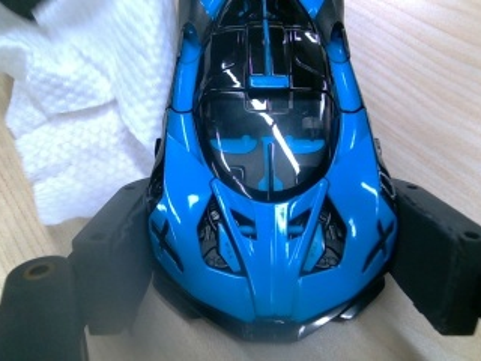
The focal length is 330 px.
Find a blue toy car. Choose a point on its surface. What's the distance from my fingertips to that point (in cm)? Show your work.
Where the fingertips would meet: pixel (262, 199), depth ≈ 11.2 cm
Blue toy car: pixel (271, 191), depth ≈ 8.9 cm
Forward = object depth − fingertip depth = 8.9 − 11.2 = -2.3 cm
Right of the fingertips ≈ 0.1 cm
Down from the fingertips ≈ -0.3 cm
Straight-line distance = √(forward² + right² + down²) = √((-2.3)² + 0.1² + (-0.3)²) = 2.3 cm
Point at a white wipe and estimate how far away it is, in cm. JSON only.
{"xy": [86, 59], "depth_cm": 12.7}
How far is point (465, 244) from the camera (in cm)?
5.9
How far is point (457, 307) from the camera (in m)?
0.062
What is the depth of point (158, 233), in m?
0.083
